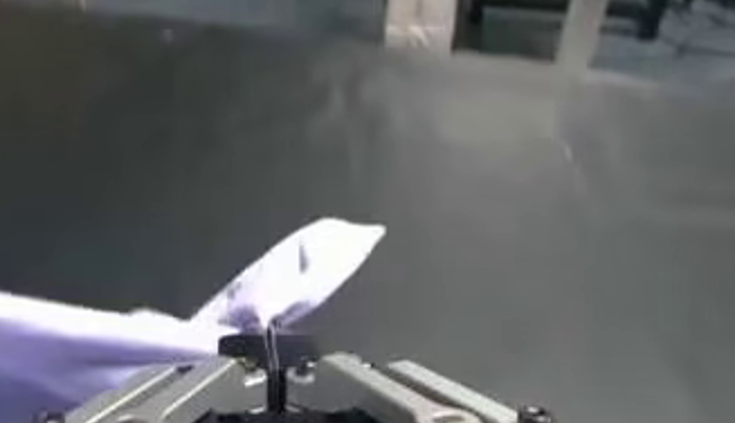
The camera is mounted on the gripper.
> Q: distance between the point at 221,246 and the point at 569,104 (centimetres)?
25.5 centimetres
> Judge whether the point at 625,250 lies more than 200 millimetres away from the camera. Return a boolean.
true
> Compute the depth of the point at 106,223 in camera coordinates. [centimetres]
37.8 centimetres
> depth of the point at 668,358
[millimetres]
355 millimetres
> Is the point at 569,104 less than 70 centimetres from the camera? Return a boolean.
true
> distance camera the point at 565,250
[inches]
15.8 inches
